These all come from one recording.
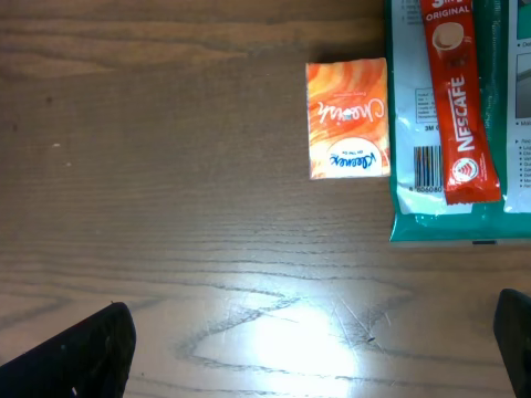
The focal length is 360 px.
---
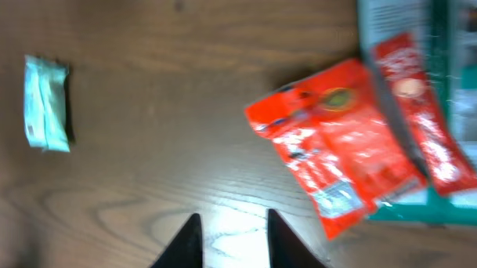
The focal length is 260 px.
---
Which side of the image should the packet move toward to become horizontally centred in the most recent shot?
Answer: left
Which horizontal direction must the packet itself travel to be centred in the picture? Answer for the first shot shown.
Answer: left
